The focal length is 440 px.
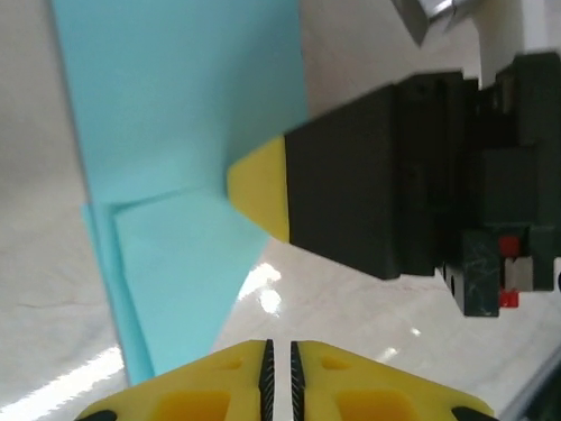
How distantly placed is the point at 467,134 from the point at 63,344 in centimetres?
14.7

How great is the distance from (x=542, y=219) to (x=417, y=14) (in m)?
0.082

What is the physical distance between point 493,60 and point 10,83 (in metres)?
0.154

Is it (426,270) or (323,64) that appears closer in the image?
(426,270)

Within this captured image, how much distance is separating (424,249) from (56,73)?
12.7 cm

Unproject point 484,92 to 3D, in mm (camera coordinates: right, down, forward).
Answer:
(61, -35, 130)

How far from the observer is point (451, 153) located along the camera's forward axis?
5.19 inches

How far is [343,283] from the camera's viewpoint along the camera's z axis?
0.219 metres

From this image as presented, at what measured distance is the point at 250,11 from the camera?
17.0 centimetres

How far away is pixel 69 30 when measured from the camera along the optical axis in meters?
0.136

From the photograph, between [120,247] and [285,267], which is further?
[285,267]

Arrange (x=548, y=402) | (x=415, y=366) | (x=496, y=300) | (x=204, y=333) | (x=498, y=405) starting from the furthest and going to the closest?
(x=548, y=402) > (x=498, y=405) > (x=415, y=366) > (x=204, y=333) > (x=496, y=300)

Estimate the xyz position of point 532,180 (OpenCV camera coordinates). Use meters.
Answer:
(0.060, -0.007, 0.105)

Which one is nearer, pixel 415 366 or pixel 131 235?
pixel 131 235

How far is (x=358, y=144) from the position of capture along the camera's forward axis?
0.133 m

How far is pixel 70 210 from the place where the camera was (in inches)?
5.65

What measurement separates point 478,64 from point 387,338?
0.169 metres

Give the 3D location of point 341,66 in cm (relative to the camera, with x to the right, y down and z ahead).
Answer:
(2.8, -6.6, 20.0)

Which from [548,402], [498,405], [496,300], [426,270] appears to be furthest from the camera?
[548,402]

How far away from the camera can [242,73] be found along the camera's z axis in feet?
0.564

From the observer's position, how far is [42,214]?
0.139 metres

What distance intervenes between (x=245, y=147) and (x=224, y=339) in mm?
80

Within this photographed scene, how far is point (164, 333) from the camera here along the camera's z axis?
16.8 centimetres
